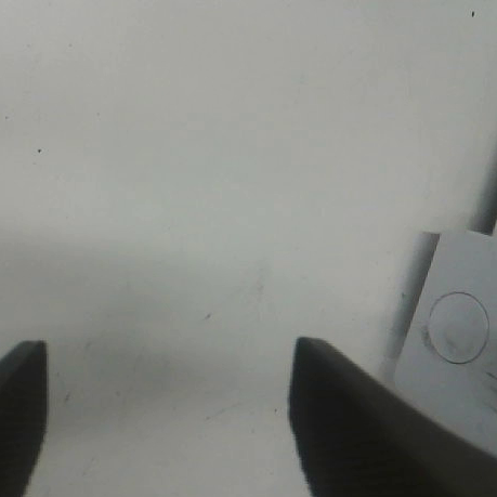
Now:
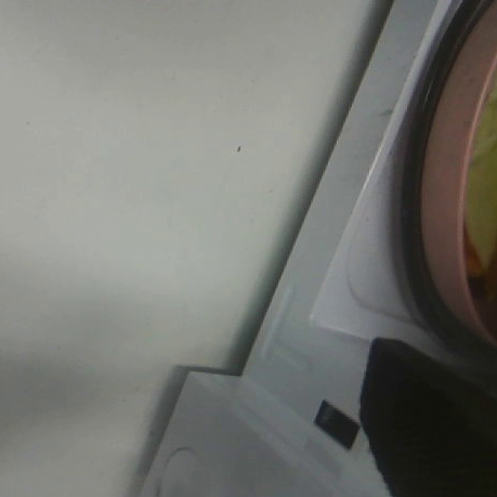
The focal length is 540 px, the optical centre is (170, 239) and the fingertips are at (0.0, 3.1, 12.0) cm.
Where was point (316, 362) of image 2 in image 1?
out of view
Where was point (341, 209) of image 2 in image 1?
out of view
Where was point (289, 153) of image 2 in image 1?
out of view
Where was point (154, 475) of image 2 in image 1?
[418, 325]
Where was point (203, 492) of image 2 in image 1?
[483, 323]
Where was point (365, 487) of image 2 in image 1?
out of view
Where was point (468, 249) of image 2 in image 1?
out of view
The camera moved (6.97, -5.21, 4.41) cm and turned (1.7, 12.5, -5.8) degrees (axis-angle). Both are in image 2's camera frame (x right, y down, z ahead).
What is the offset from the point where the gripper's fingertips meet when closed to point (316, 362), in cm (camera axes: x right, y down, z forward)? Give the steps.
In image 1: out of view, so can't triangulate
Depth by eye ≈ 24.4 cm
Right of the camera = (x - centre x) * depth / focal length = (316 - 170) * 24.4 / 540 = 6.6 cm
Down from the camera = (y - centre y) * depth / focal length = (362 - 239) * 24.4 / 540 = 5.6 cm
From the fingertips = (right, down, depth) - fingertips = (6.6, 5.6, 24.4) - (0.0, 3.1, 12.0) = (6.6, 2.5, 12.4) cm
Would closing now pinch that exact spot? no
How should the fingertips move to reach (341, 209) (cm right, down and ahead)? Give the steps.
In image 1: out of view, so can't triangulate
Depth by eye ≈ 26.5 cm
Right of the camera = (x - centre x) * depth / focal length = (341 - 170) * 26.5 / 540 = 8.4 cm
Down from the camera = (y - centre y) * depth / focal length = (209 - 239) * 26.5 / 540 = -1.5 cm
From the fingertips = (right, down, depth) - fingertips = (8.4, -1.5, 26.5) - (0.0, 3.1, 12.0) = (8.4, -4.6, 14.5) cm
Would closing now pinch that exact spot? no
